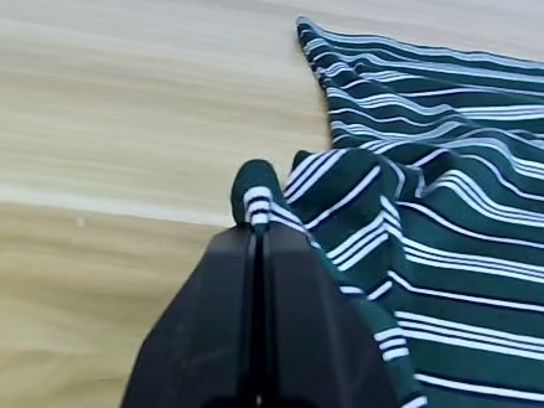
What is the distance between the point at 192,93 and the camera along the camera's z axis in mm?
224

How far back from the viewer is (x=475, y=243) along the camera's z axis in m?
0.17

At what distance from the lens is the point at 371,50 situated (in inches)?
11.51

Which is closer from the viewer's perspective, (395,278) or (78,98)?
(395,278)

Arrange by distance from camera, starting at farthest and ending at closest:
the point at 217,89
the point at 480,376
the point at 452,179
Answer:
the point at 217,89, the point at 452,179, the point at 480,376

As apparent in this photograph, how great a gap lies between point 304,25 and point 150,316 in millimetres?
262

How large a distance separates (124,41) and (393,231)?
21.3 cm

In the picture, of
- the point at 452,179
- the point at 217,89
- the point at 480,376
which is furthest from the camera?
the point at 217,89

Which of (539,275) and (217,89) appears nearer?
(539,275)

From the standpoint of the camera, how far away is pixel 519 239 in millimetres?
171

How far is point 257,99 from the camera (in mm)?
233

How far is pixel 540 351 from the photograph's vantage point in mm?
138

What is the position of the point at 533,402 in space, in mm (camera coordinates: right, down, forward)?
(83, 63, 126)

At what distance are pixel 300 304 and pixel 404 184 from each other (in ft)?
0.42

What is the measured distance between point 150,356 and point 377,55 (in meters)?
0.28

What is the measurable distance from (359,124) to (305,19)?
14.3 cm

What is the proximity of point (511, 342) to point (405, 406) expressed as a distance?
0.05m

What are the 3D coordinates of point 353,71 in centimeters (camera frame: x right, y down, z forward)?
(5.5, -8.9, 25.4)

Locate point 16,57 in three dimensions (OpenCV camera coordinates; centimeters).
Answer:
(-15.1, -8.7, 21.1)

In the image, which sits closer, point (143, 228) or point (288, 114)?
point (143, 228)

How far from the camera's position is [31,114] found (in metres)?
0.18

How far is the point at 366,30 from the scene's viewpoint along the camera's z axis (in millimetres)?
335

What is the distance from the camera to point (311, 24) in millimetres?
302
